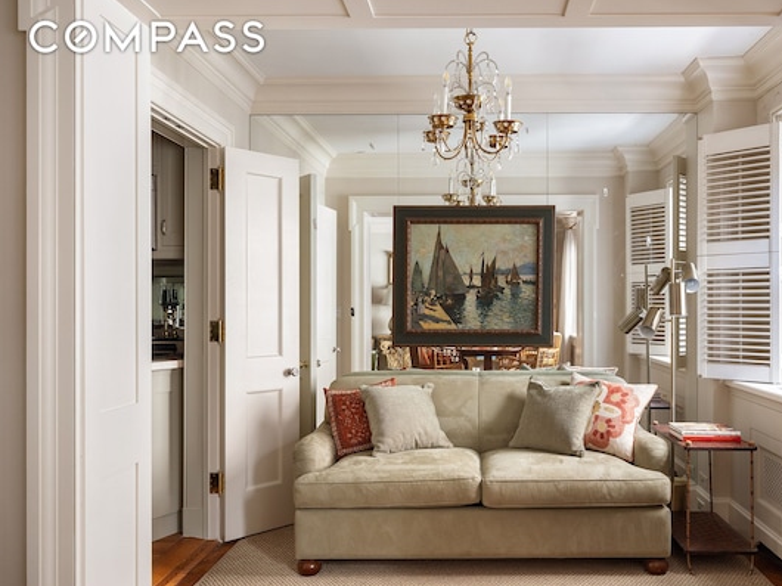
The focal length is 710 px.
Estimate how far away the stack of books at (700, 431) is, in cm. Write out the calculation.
Opposite edges: (669, 431), (740, 433)
True span ≈ 35.9 cm
Span in pixels = √((740 − 669)² + (433 − 431)²) = 71 px
Depth = focal length × true span / span in pixels = 710 × 35.9 / 71 = 359.0 cm
